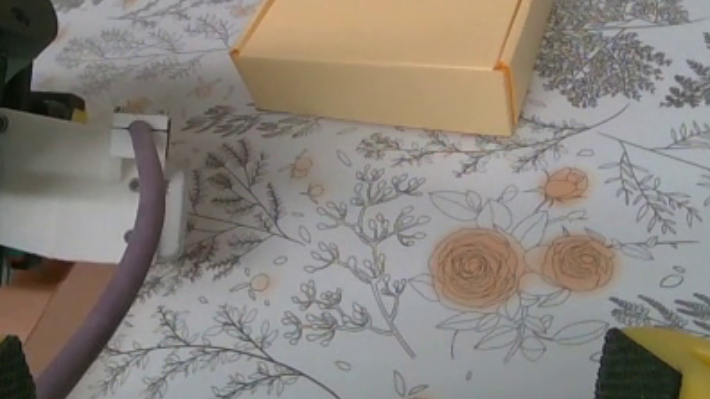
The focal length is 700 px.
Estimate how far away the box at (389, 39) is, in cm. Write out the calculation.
Real size ≈ 15.8 cm
Edge pixels: (239, 39), (540, 39)
Size in pixels = 540 - 239 = 301 px
Distance = focal length * real size / size in pixels = 700 * 15.8 / 301 = 36.7 cm
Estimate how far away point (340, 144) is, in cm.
36.9
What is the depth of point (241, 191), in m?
0.366
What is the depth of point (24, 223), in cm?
26.4
